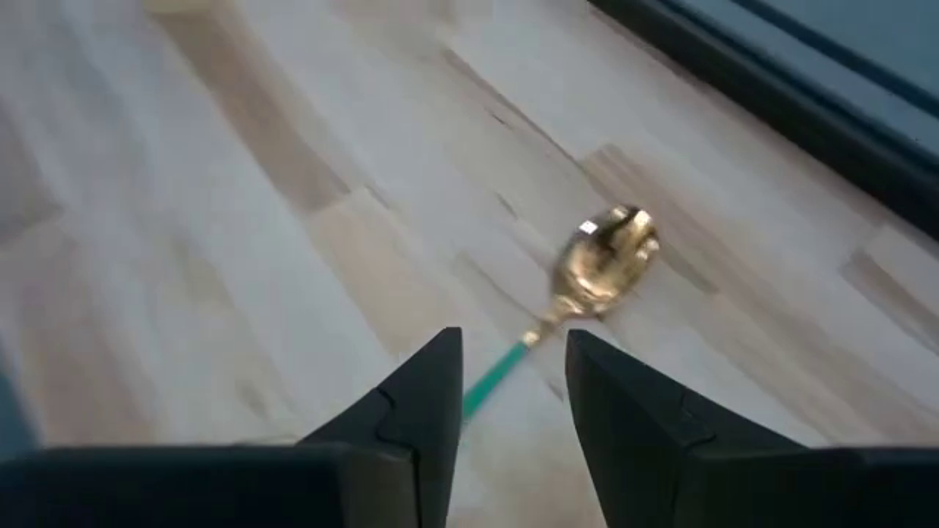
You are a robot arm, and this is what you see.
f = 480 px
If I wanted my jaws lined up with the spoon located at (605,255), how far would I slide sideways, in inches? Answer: 1.8 inches to the right.
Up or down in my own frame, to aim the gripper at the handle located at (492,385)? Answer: Down.
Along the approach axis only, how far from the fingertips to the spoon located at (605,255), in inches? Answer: 3.6 inches.
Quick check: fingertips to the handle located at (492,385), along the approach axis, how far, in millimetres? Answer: 63 millimetres.
